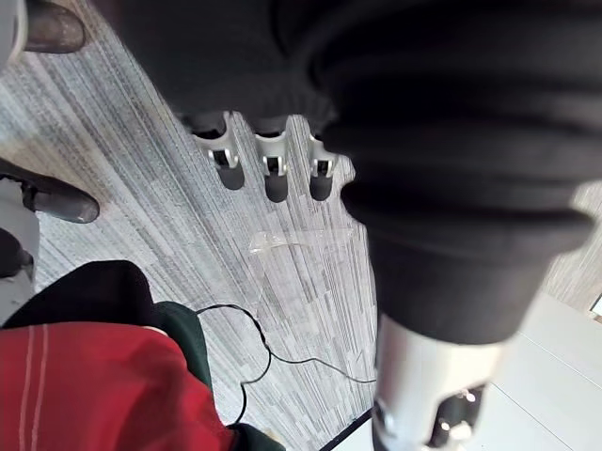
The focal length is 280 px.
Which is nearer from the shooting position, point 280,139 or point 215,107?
point 215,107

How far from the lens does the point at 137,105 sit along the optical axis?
1.707 ft

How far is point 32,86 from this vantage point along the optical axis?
436 mm

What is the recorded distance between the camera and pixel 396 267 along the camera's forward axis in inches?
2.43

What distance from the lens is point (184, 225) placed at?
66.8 cm

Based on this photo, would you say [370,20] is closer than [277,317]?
Yes

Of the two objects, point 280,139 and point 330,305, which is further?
point 330,305

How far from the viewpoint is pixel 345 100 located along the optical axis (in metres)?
0.06

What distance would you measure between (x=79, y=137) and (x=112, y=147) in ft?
0.16

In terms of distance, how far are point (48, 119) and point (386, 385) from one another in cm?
63.5

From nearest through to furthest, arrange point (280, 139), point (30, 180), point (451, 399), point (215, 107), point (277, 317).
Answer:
point (451, 399) < point (215, 107) < point (280, 139) < point (30, 180) < point (277, 317)

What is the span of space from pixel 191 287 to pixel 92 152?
1.251 feet

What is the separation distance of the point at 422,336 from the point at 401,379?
17mm

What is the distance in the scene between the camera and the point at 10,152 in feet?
1.50

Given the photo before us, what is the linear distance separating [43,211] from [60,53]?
10.09 inches

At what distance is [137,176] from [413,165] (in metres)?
0.64

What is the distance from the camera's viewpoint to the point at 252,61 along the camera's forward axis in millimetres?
68

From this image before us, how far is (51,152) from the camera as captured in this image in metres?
0.49

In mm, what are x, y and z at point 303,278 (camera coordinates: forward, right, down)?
(930, -20, 144)

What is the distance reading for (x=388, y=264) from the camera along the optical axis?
6.4 centimetres

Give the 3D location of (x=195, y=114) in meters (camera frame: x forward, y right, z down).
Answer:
(0.097, -0.039, -0.041)

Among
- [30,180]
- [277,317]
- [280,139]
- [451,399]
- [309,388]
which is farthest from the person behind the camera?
[309,388]

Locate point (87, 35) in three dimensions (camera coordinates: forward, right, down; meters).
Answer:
(0.447, -0.353, -0.317)
